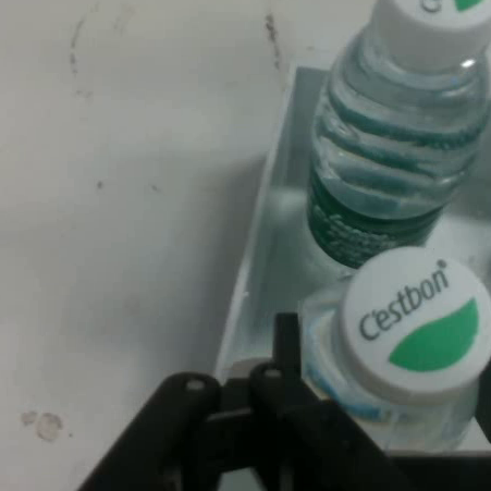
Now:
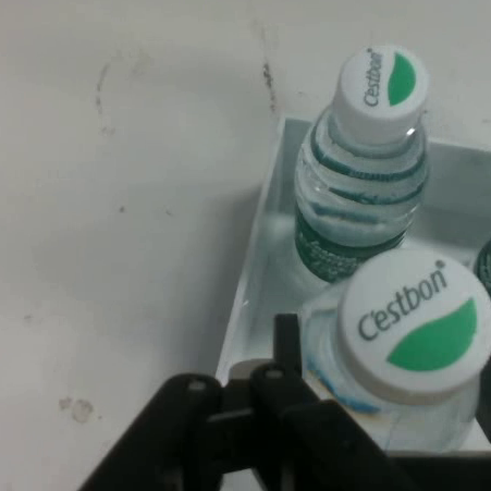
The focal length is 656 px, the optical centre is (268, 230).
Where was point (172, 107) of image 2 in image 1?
[158, 66]
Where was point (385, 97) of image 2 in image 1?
[450, 0]
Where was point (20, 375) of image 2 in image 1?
out of view
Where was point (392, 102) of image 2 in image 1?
[459, 7]
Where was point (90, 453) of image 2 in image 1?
[61, 477]
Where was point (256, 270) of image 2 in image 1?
[260, 254]
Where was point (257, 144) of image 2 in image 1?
[259, 108]
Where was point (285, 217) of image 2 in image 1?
[295, 190]
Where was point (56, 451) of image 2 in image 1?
[18, 475]
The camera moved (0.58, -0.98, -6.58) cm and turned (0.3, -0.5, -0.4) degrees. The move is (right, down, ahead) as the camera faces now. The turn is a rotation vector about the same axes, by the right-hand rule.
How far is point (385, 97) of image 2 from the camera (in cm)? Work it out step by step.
In image 1: (450, 0)
Lens distortion: small
Corrected for the turn = (450, 0) rotated by (-0.3, 0.5, 0.4) degrees = (457, 5)
Shift in y = 5 - 97 = -92 px
Pixels from centre = 5 - 230 = -225 px
Depth = (focal length * move down - pixels from centre * move ahead) / shift = (656 * (-0.98) - (-225) * (-6.58)) / (-92) = (-642.88 - 1480.5) / (-92) = -2123.38 / (-92) = 23.1 cm
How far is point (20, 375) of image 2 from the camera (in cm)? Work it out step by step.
In image 1: out of view, so can't triangulate
Estimated depth: about 39.3 cm
